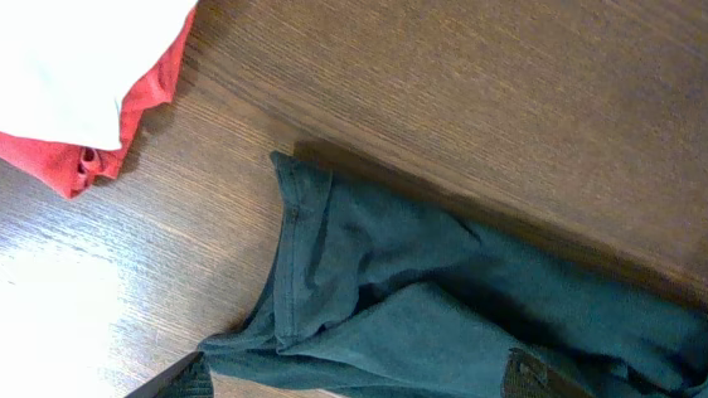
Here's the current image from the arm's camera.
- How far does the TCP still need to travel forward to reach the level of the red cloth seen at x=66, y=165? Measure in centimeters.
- 18.3 centimeters
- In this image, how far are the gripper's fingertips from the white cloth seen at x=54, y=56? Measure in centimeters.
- 25.6 centimeters
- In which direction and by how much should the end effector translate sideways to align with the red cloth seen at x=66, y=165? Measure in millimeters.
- left by 191 millimeters
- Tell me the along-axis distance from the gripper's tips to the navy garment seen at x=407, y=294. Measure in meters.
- 0.169 meters
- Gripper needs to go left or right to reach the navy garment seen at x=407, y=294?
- right
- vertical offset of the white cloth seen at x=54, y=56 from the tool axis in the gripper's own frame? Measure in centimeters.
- up by 5.9 centimeters
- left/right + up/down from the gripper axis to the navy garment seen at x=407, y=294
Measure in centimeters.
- right by 3.4 centimeters, down by 9.7 centimeters
